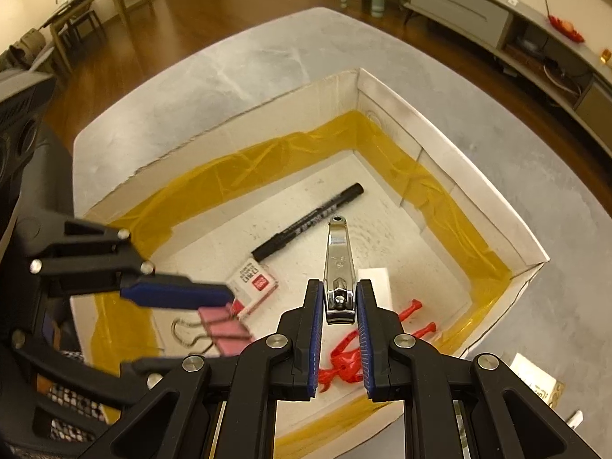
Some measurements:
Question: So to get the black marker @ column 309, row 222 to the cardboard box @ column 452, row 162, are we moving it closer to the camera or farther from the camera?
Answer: closer

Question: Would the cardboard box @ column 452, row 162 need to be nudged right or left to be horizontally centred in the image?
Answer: left

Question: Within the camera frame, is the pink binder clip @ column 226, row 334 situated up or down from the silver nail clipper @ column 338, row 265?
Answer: down

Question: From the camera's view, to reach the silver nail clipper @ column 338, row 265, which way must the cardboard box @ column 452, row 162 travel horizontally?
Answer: left

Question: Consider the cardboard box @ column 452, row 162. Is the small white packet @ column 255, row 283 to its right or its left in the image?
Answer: left

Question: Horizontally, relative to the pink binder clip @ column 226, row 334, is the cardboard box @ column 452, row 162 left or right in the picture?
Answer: right

